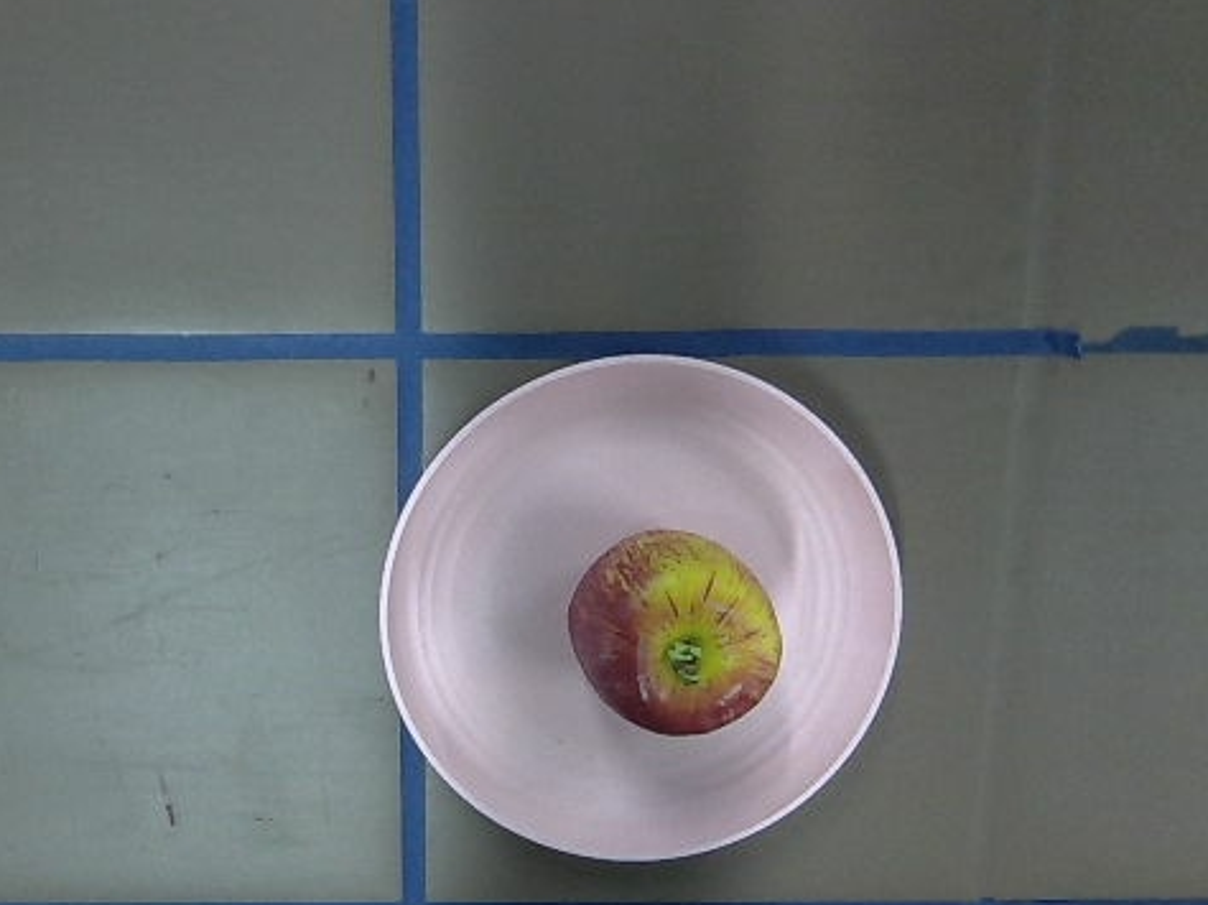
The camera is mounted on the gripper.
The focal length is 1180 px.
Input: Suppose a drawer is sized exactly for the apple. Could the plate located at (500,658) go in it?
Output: no
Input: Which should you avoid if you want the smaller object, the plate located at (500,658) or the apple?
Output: the plate
